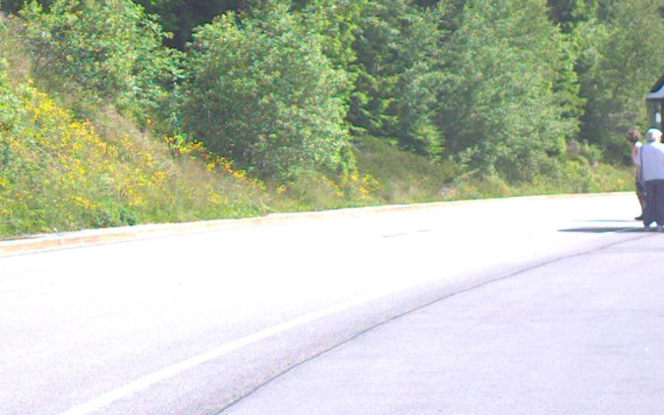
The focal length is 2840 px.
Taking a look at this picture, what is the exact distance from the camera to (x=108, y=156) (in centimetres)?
5520

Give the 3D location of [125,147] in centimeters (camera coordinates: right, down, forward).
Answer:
(-409, -118, 5609)

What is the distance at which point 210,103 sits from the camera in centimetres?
6878

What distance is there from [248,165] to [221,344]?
44692 millimetres

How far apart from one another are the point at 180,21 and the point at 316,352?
50.9m

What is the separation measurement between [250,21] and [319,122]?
9.46 ft

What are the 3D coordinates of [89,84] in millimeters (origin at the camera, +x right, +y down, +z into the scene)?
(-5115, -2562, 59705)

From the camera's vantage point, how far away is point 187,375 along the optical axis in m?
16.9

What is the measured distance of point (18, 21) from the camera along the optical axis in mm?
56679

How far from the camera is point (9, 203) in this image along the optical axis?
4668 centimetres

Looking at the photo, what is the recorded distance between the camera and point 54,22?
59.4m

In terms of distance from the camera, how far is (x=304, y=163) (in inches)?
2722

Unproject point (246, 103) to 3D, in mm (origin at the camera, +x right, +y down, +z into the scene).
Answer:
(-2005, -2422, 66718)

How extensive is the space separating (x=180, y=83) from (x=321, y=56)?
4728mm

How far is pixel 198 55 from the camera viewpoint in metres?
68.5

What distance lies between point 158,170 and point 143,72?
8.66ft

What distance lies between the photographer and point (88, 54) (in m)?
59.9
